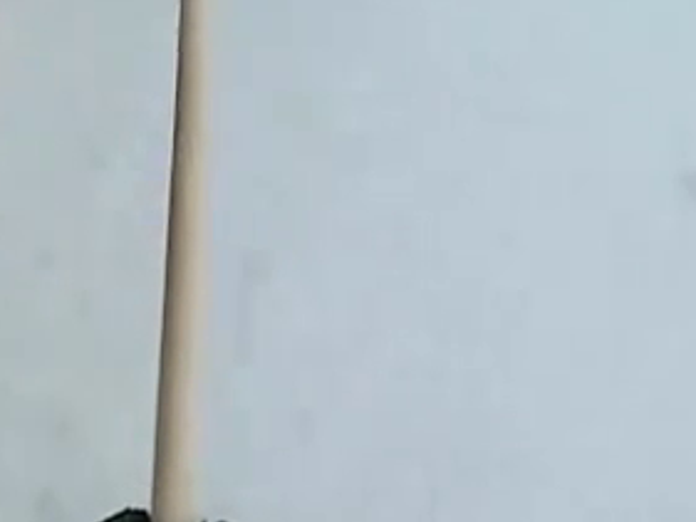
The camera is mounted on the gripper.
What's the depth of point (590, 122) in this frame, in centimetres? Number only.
36.1
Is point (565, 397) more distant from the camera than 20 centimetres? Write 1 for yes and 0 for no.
1
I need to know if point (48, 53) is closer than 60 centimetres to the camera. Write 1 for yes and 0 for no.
1
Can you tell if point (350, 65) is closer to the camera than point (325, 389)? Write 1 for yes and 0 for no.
0
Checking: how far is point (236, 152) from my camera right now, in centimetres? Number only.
30.7
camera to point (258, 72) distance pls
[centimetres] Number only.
32.2
